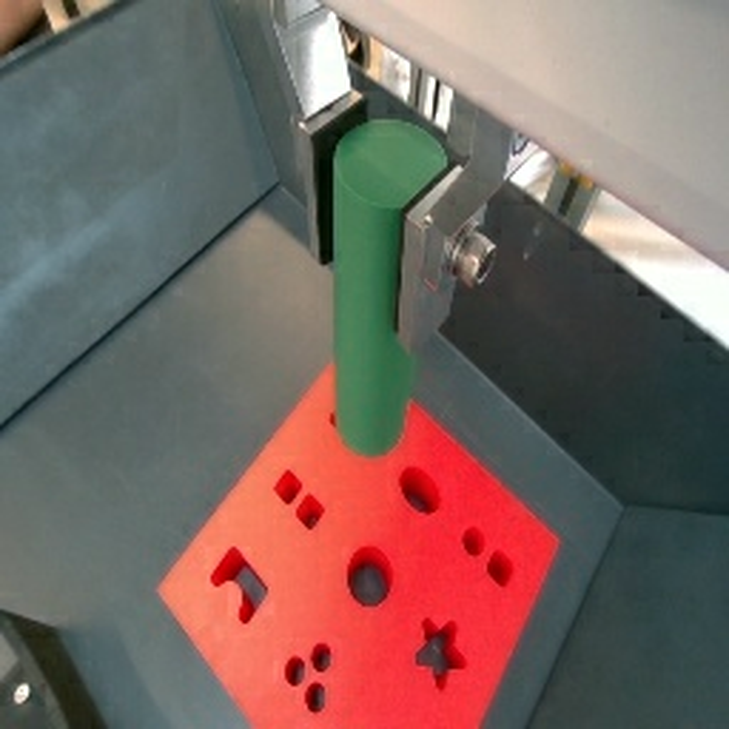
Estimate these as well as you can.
Please determine how far apart the spot at (x=363, y=437) and the board at (x=331, y=542) are.
Options: 20.0 cm | 13.8 cm
Answer: 20.0 cm
Estimate how far from the lens the board at (x=331, y=542) is.
Options: 59.5 cm | 36.0 cm | 21.7 cm
Answer: 36.0 cm
Along the viewing direction, how far away is the spot at (x=622, y=511)?
Options: 42.7 cm | 21.4 cm
Answer: 42.7 cm
How far would I have to move to get from the spot at (x=380, y=434) to the spot at (x=331, y=286) in a straight line?
Options: 36.1 cm | 17.1 cm
Answer: 36.1 cm
Which is more close to camera, the spot at (x=331, y=286) or the spot at (x=568, y=514)?
Options: the spot at (x=331, y=286) | the spot at (x=568, y=514)
Answer: the spot at (x=568, y=514)
Any idea how far the spot at (x=263, y=684) is from the spot at (x=24, y=217)?
Options: 82.8 cm | 41.2 cm
Answer: 41.2 cm
How far from the camera would you say the spot at (x=380, y=434) is?
Options: 5.8 cm | 17.9 cm | 10.1 cm
Answer: 17.9 cm
